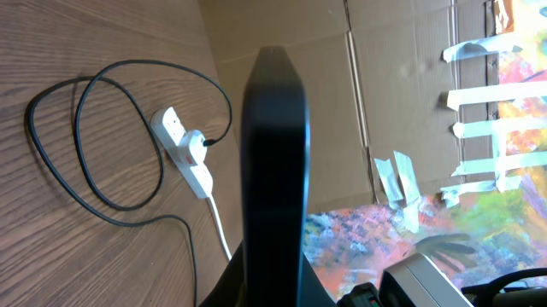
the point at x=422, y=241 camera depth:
104.3 cm
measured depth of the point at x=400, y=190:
98.5 cm
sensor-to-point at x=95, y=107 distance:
35.1 cm
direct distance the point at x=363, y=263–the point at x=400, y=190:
33.5 cm
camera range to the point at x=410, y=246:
105.4 cm
